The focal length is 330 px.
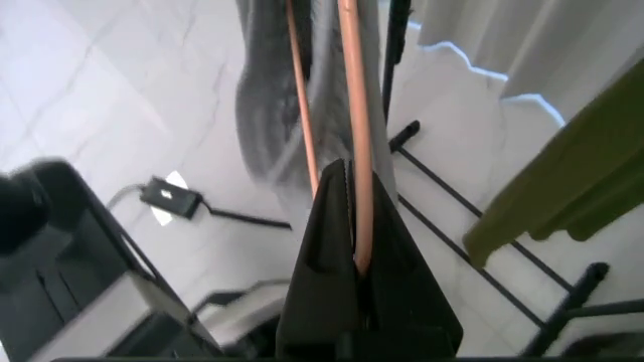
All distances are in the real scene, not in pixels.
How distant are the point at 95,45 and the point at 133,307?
5.866ft

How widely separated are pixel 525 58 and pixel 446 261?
765 mm

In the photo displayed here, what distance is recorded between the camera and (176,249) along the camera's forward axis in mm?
1126

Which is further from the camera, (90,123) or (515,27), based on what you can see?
(90,123)

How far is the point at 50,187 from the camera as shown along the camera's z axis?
0.392m

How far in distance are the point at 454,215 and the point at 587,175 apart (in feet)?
2.460

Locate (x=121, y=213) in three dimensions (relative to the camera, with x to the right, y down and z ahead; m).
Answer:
(-0.732, 0.118, 1.198)

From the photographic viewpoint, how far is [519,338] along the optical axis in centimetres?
92.3

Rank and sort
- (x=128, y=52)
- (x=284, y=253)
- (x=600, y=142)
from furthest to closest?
(x=128, y=52) → (x=284, y=253) → (x=600, y=142)

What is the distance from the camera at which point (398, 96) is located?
1.333m

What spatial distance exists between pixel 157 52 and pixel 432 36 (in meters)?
1.274

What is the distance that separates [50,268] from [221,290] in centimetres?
73.5

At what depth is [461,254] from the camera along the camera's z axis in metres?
1.030

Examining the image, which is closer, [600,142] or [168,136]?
[600,142]

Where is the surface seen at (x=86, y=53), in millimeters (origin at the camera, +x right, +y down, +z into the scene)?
(-1156, -634, 1599)

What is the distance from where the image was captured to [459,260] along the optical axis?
103.0 centimetres

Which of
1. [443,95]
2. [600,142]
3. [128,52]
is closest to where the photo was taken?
[600,142]

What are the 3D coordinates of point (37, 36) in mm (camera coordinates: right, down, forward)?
(-1477, -762, 1693)

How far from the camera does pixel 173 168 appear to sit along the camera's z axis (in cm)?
127.1

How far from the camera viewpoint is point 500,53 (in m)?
1.241

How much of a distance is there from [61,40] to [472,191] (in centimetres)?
207.3

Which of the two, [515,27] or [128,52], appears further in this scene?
[128,52]

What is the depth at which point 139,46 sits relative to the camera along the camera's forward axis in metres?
1.588
